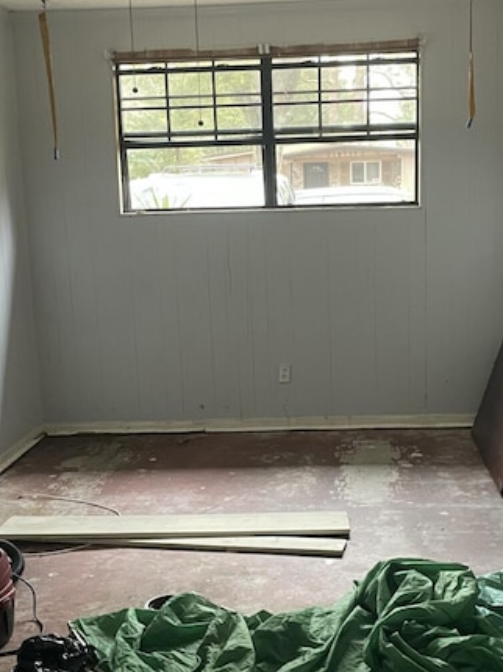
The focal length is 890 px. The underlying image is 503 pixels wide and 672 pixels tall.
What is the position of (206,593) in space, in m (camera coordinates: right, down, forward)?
(-0.18, 1.04, 3.55)

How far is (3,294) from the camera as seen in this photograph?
556 cm

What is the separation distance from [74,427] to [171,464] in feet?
3.57

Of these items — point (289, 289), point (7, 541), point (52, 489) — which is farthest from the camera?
point (289, 289)

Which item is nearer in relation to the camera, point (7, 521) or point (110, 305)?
point (7, 521)

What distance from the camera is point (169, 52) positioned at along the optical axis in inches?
226

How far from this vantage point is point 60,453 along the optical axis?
563 cm

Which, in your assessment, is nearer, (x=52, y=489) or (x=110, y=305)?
(x=52, y=489)

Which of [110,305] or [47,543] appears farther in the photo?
[110,305]

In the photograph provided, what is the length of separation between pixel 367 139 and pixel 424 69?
54 centimetres

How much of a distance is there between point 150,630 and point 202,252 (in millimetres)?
3199

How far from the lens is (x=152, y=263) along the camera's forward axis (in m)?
5.91

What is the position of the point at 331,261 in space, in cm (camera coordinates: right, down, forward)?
(52, -48, 580)

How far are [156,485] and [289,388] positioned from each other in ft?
4.43

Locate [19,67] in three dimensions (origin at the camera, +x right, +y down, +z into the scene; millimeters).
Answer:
(-1510, -1740, 5851)

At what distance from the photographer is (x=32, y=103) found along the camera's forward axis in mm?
5886

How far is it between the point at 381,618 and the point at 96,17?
171 inches

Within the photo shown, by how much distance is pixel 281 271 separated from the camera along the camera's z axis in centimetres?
584

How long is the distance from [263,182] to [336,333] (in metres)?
1.10

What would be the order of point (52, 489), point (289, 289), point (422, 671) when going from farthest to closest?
point (289, 289) > point (52, 489) > point (422, 671)

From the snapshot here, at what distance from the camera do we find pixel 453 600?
294 cm

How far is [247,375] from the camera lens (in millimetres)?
5955

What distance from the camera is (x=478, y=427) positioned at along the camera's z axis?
17.9 ft
